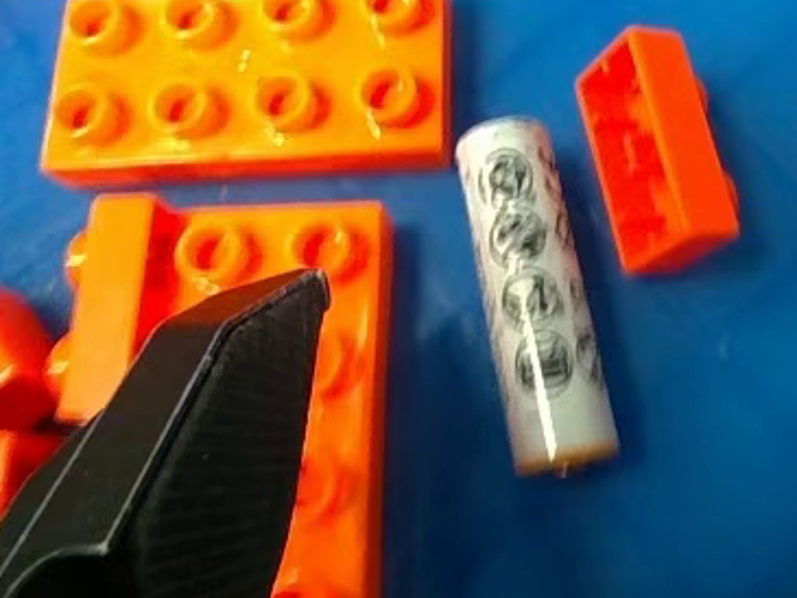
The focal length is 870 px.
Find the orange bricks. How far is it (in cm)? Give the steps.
Pixel: (250, 73)
Opposite edges: (53, 86), (446, 66)
Size in pixels = √((446 - 53)² + (86 - 66)²) = 394 px
Real size ≈ 6.0 cm
Distance = focal length · real size / size in pixels = 870 · 6.0 / 394 = 13.2 cm
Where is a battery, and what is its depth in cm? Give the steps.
Pixel: (533, 289)
Opposite edges: (496, 121), (569, 467)
Size in pixels = √((569 - 496)² + (467 - 121)²) = 354 px
Real size ≈ 4.8 cm
Distance = focal length · real size / size in pixels = 870 · 4.8 / 354 = 11.8 cm
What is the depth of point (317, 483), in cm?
10.6
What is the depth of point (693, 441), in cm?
11.6
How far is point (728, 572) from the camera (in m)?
0.110
